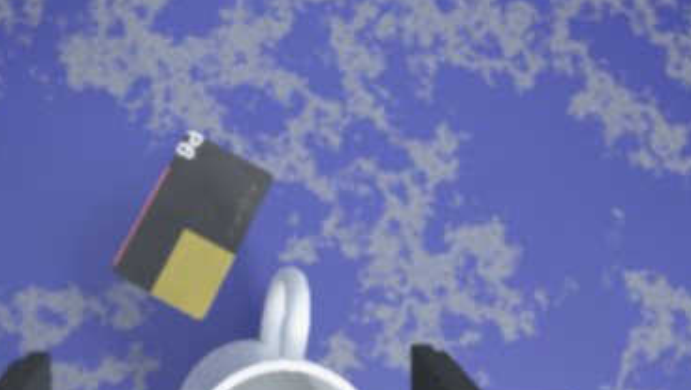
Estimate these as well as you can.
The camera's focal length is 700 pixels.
in the picture how much farther away point (543, 76) is than point (85, 379)
Use inches.
Roughly 3.3 inches.
distance from camera to the card at (192, 225)? Use inches.
Roughly 14.4 inches.
Camera-to-point (356, 178) range? Use inches.
Roughly 15.5 inches.
What is the true 3D distance from point (415, 255) to the card at (192, 225)? Use inches.
Roughly 4.8 inches.
How far is it from point (543, 76) over to point (85, 379)? Use inches.
Roughly 12.0 inches.
Tell me the distance between the camera and point (415, 255). Use inches.
Roughly 15.6 inches.
What depth does the camera see point (620, 255) at? Use inches.
Roughly 16.7 inches.
camera to point (401, 375) distance pls
Use inches.
Roughly 15.1 inches.
